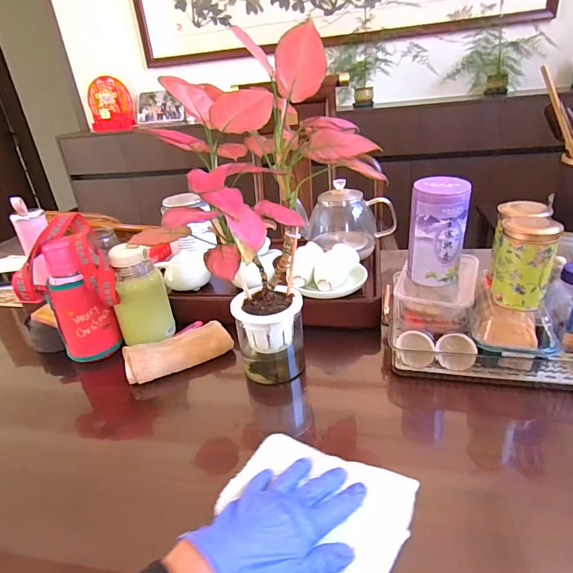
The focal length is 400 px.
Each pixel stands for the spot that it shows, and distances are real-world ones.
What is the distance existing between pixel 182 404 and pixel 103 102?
230.6cm

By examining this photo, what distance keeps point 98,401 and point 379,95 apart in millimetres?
1909

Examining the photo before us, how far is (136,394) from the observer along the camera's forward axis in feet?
2.114

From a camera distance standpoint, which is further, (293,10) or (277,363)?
(293,10)

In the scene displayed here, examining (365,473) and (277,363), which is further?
(277,363)

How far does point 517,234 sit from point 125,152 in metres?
2.203

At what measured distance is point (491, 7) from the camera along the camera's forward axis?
1858mm

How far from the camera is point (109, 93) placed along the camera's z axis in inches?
96.58

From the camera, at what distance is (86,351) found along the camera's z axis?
2.282ft

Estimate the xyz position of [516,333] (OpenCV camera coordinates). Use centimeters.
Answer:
(32.9, 6.8, 57.2)

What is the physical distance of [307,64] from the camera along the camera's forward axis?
1.607 feet

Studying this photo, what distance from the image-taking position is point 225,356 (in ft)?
2.281

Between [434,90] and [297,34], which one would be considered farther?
[434,90]

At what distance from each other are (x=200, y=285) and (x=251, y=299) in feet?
0.732

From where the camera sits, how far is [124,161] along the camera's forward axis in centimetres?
226.4

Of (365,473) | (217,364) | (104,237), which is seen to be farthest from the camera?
(104,237)

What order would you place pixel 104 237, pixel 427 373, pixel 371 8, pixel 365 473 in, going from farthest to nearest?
pixel 371 8, pixel 104 237, pixel 427 373, pixel 365 473

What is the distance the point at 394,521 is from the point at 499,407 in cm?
28.8

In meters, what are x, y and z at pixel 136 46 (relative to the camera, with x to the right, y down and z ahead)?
(-0.886, -1.415, 2.358)

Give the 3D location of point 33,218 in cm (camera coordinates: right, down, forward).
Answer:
(-51.6, -13.8, 81.6)

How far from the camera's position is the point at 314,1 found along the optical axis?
2.063 meters

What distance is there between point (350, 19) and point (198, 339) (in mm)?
1907

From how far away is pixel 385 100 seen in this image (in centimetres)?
201.4
